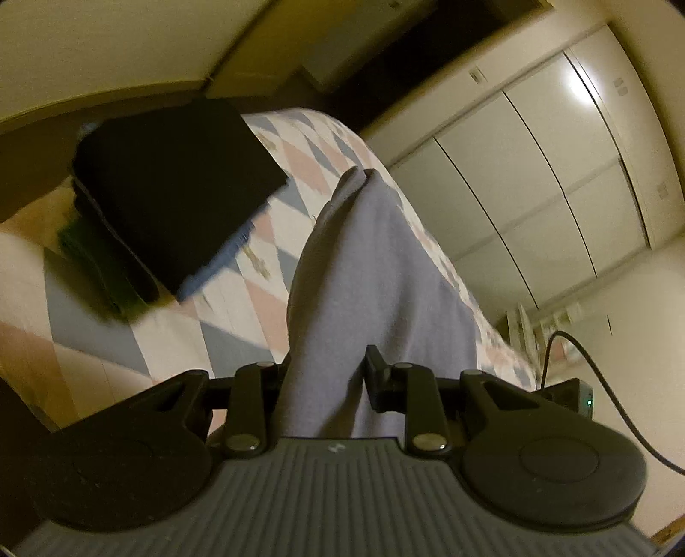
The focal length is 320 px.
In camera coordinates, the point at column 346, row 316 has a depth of 0.13 metres.
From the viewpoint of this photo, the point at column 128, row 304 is 0.33 metres away.
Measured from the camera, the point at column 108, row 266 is 0.31 metres away.
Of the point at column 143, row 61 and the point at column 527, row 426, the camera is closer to the point at column 527, row 426.
